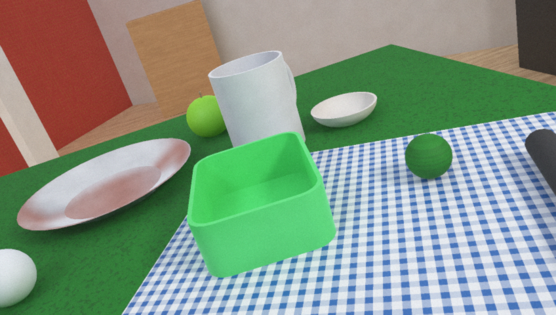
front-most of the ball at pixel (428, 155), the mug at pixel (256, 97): The ball
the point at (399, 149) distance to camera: 45.9 cm
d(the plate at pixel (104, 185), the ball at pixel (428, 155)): 42.4 cm
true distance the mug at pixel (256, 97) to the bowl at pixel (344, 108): 15.5 cm
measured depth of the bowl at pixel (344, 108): 59.4 cm
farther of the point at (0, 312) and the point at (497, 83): The point at (497, 83)
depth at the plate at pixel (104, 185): 59.5 cm
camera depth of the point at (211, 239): 33.4 cm
